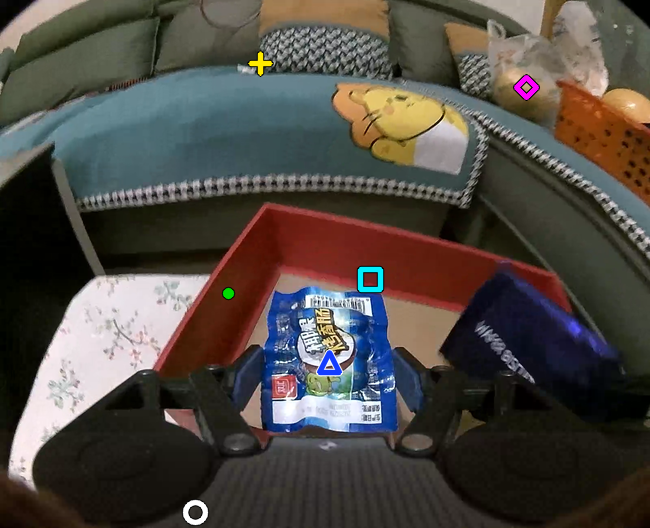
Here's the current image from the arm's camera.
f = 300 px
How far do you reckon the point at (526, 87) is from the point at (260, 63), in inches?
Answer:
25
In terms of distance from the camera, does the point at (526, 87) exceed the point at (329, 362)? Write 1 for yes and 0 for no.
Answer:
1
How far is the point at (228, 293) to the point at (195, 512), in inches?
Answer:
7
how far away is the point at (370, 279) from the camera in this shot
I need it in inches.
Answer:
11
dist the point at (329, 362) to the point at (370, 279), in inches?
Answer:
6
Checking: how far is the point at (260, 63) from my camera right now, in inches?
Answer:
23
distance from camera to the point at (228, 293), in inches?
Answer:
8
